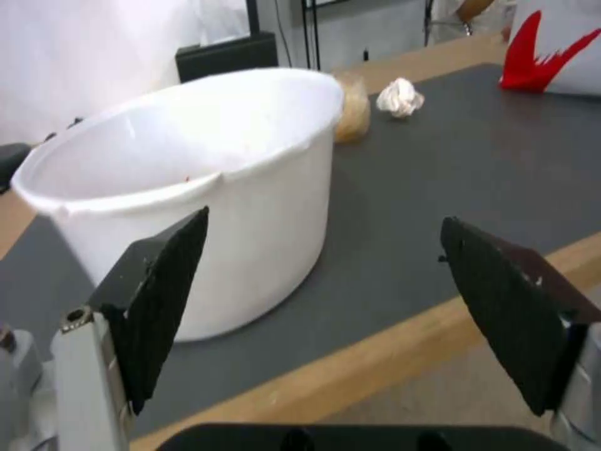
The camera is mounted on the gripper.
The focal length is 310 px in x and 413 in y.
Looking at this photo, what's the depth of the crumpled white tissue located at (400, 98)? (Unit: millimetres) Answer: Approx. 435 mm.
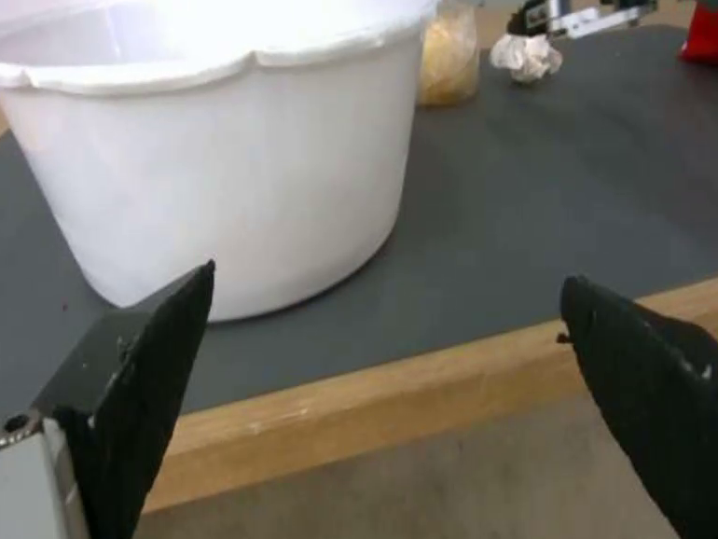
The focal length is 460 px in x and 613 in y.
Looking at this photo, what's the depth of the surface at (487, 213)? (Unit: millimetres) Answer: Approx. 271 mm.
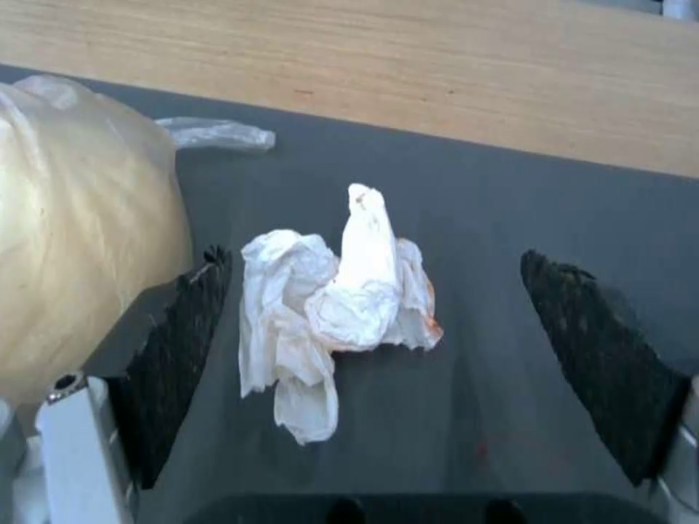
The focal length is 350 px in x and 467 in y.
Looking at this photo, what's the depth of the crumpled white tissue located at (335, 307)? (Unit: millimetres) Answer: Approx. 110 mm.
